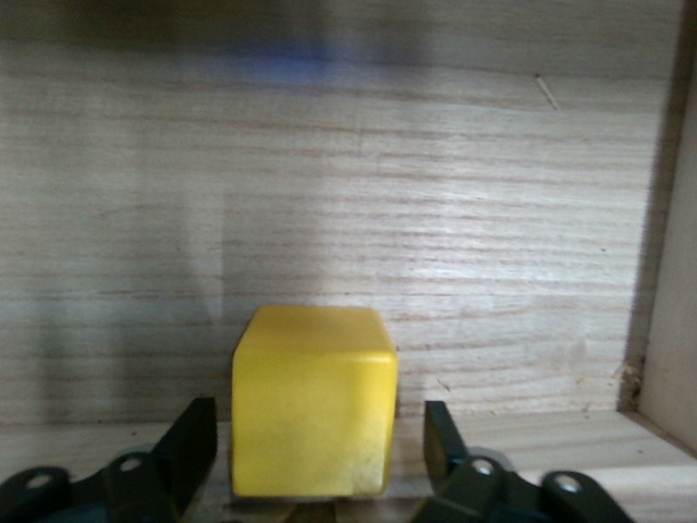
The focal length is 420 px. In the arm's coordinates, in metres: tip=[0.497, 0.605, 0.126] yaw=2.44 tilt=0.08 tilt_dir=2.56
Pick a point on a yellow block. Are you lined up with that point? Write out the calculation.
Yellow block: at (310, 397)
Spot straight below the gripper: (323, 416)
Error right in the image ≈ -0.005 m
Error up in the image ≈ 0.022 m
Image right, in the arm's axes = (cos(yaw), sin(yaw)) = (cos(2.44), sin(2.44)) = (-0.764, 0.645)
Image up, in the arm's axes = (-sin(yaw), cos(yaw)) = (-0.645, -0.764)
Move = error right × image right + error up × image up = -0.005 × (-0.764, 0.645) + 0.022 × (-0.645, -0.764) = (-0.010, -0.020) m
New position = tip + move = (0.497, 0.605) + (-0.010, -0.020) = (0.487, 0.585) m
Distance to move = √((-0.010)² + (-0.020)²) = 0.022 m
Lined up (within 0.02 m)? 0.022 ≥ 0.02, so no
